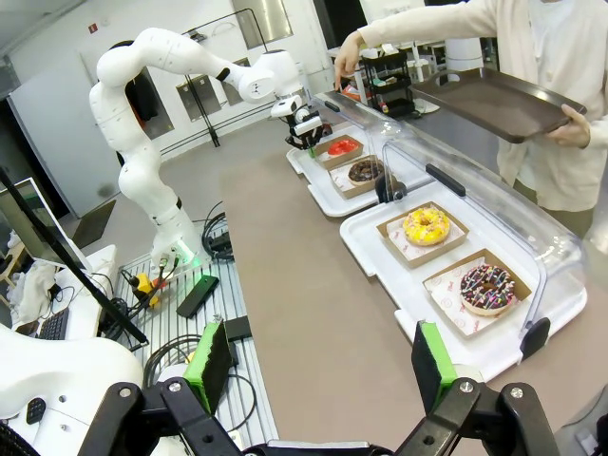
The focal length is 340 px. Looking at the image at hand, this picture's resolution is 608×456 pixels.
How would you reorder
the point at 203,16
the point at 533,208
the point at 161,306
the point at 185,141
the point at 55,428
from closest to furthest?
the point at 55,428 → the point at 533,208 → the point at 161,306 → the point at 203,16 → the point at 185,141

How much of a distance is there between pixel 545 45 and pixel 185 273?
114.2 centimetres

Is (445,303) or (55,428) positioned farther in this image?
(445,303)

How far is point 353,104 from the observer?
850mm

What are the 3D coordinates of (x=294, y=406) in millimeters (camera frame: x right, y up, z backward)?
(-16, -262, -485)

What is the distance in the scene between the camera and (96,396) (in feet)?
1.01

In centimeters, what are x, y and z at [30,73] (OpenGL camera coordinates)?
(-345.6, 204.8, -295.8)

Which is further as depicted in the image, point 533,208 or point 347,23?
point 347,23

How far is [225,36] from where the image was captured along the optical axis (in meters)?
3.59

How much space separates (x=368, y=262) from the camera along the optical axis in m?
0.64

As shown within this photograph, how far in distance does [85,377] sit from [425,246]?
608 millimetres

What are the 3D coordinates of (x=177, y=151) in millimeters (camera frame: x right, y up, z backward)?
(-1705, 1128, -4274)

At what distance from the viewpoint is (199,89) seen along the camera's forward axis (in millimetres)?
3923

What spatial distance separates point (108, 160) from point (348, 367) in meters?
4.49

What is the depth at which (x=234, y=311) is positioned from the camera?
0.89 metres

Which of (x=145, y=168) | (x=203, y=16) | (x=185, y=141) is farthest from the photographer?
(x=185, y=141)

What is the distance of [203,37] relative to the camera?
11.541ft

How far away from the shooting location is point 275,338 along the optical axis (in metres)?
0.60

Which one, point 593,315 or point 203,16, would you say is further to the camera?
point 203,16

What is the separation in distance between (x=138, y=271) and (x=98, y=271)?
0.538 ft

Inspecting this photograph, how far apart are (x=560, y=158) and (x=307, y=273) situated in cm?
60.7

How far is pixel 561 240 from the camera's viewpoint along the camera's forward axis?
358mm

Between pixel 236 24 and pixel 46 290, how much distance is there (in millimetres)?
3707
